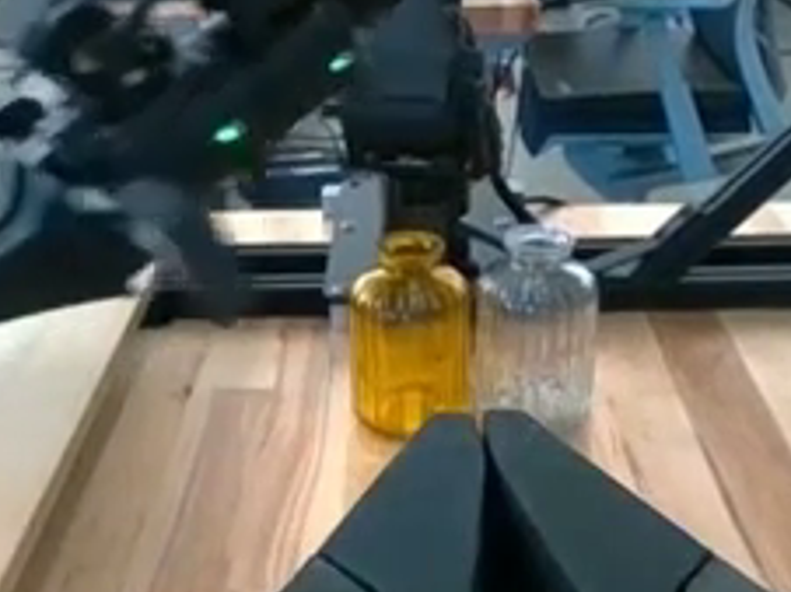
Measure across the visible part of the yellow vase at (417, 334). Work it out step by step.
Physical span ≈ 6.0 cm
Edges: (351, 334), (470, 334)
Apparent span = 470 - 351 = 119 px
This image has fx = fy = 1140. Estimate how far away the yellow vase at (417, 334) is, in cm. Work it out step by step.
Distance from the camera = focal length · physical span / apparent span = 1140 · 6.0 / 119 = 57.5 cm
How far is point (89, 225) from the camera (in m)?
0.428
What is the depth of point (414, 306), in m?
0.567
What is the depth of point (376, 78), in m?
0.643
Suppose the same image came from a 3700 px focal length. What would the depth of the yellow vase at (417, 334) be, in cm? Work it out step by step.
Distance from the camera = focal length · physical span / apparent span = 3700 · 6.0 / 119 = 186.6 cm
